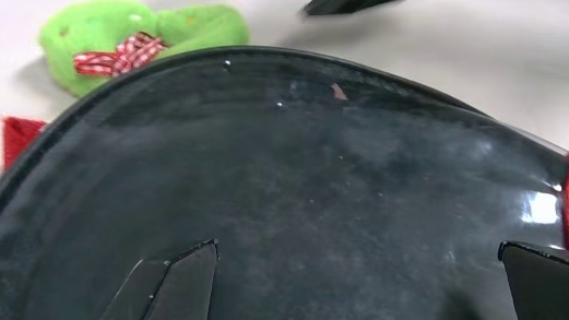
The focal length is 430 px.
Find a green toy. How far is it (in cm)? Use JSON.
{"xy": [98, 24], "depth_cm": 19.1}
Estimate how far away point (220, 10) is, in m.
0.203
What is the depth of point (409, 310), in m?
0.109
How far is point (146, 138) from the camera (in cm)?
13.6
